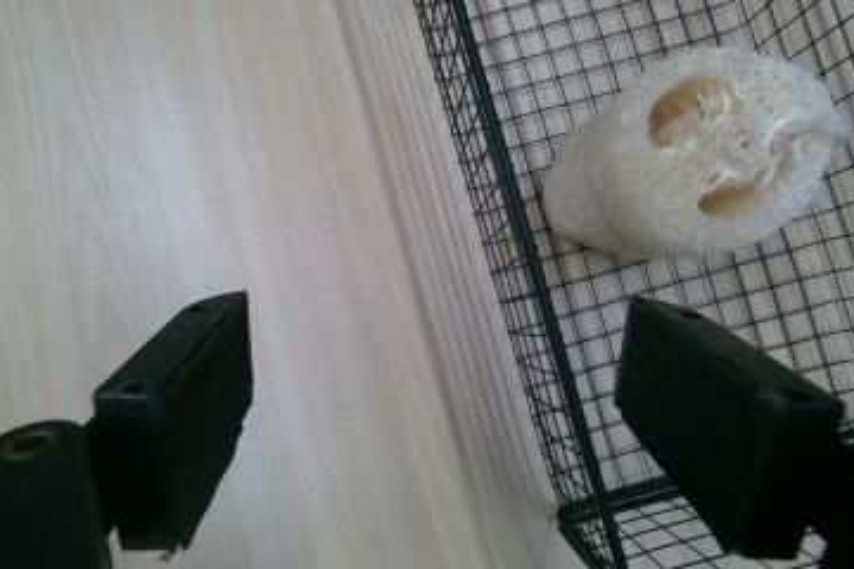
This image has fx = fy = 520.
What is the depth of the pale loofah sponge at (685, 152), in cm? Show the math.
True size ≈ 6.0 cm
Endpoints: (636, 79), (747, 245)
Size in pixels = sqrt((747 - 636)^2 + (245 - 79)^2) = 200 px
Depth = focal length * true size / size in pixels = 520 * 6.0 / 200 = 15.6 cm
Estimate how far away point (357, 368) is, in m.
0.230
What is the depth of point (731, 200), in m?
0.155
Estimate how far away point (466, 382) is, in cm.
22.9
